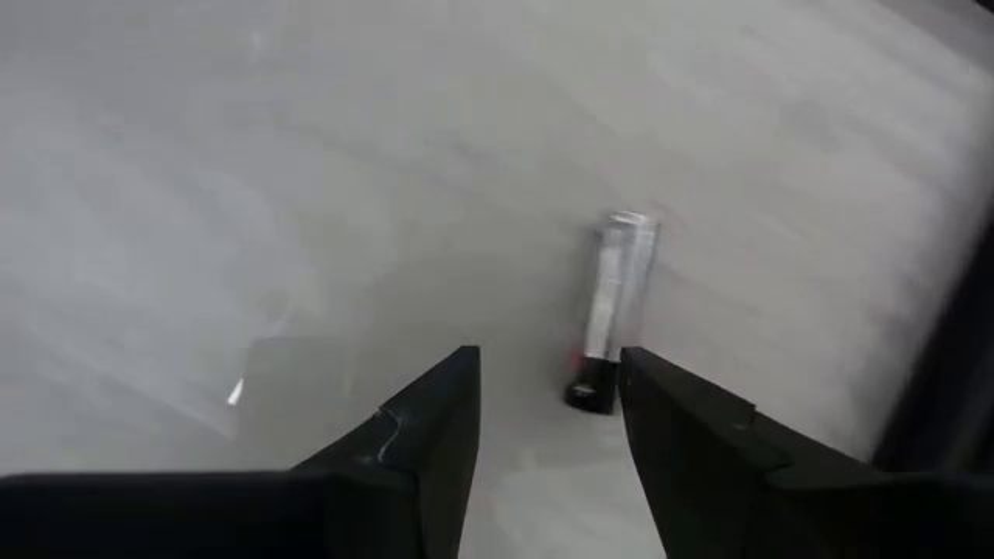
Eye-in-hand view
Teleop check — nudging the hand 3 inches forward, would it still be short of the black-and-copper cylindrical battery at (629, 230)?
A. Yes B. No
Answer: B. No
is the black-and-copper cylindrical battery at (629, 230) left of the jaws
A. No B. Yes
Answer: A. No
